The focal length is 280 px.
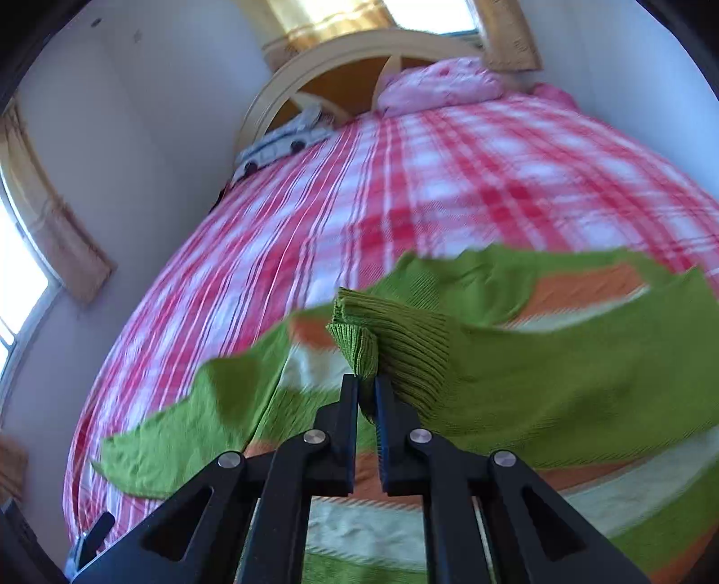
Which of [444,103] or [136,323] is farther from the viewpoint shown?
[444,103]

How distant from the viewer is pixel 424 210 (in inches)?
11.77

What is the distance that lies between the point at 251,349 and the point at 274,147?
0.98 metres

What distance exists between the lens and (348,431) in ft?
0.26

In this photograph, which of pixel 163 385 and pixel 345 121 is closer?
pixel 163 385

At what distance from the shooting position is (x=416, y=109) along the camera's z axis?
713 mm

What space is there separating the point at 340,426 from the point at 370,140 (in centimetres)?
71.9

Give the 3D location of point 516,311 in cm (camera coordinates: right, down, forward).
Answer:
(10.3, -0.3, 16.9)

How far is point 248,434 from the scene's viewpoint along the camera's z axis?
193 millimetres

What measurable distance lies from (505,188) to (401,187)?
146 mm

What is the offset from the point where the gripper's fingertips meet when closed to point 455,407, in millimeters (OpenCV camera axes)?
(50, 14, 15)

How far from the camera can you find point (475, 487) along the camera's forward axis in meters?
0.06

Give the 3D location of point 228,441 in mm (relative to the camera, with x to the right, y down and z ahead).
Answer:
(-111, 103, 196)

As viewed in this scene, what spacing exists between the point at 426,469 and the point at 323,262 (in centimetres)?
27.3

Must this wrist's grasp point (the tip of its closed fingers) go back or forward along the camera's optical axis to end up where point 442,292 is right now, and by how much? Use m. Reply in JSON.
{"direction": "forward", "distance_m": 0.077}

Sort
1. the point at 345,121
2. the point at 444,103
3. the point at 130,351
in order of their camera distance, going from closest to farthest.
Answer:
the point at 130,351
the point at 444,103
the point at 345,121

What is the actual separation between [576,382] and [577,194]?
0.23m

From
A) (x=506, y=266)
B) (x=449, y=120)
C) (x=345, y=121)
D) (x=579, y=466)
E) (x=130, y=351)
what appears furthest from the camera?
(x=345, y=121)

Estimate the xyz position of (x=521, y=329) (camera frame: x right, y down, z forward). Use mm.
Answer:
(101, 8, 159)

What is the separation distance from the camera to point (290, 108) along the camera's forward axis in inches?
38.71

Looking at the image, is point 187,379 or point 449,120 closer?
point 187,379

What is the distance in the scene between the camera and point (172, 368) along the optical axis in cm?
31.8

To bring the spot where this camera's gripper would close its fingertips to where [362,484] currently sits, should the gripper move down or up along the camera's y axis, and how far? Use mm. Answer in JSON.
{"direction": "down", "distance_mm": 58}

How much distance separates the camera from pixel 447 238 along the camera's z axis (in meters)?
0.25

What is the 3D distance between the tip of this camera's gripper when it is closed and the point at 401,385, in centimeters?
1.8

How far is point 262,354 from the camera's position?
9.76 inches

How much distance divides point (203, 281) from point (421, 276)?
406mm
